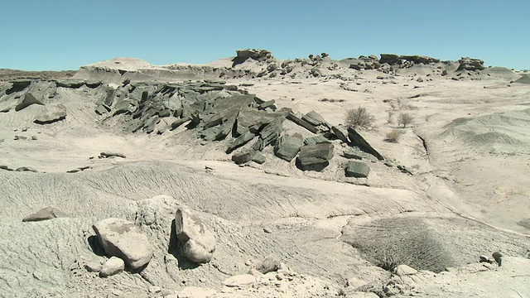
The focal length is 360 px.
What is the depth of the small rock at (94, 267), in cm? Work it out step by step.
Opposite edges: (84, 265), (101, 267)
True size ≈ 22.7 cm
Size in the image = sqrt((101 - 84)^2 + (267 - 265)^2) = 17 px
Distance = focal length * true size / size in the image = 360 * 22.7 / 17 = 480.7 cm
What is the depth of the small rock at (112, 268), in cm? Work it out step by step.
Opposite edges: (99, 272), (124, 261)
True size ≈ 35.1 cm
Size in the image = sqrt((124 - 99)^2 + (272 - 261)^2) = 27 px
Distance = focal length * true size / size in the image = 360 * 35.1 / 27 = 468.0 cm
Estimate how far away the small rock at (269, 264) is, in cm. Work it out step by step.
Opposite edges: (259, 272), (276, 258)
True size ≈ 33.1 cm
Size in the image = sqrt((276 - 259)^2 + (272 - 258)^2) = 22 px
Distance = focal length * true size / size in the image = 360 * 33.1 / 22 = 541.6 cm
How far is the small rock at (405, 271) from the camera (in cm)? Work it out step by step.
Opposite edges: (394, 272), (416, 270)
True size ≈ 31.2 cm
Size in the image = sqrt((416 - 394)^2 + (272 - 270)^2) = 22 px
Distance = focal length * true size / size in the image = 360 * 31.2 / 22 = 510.5 cm
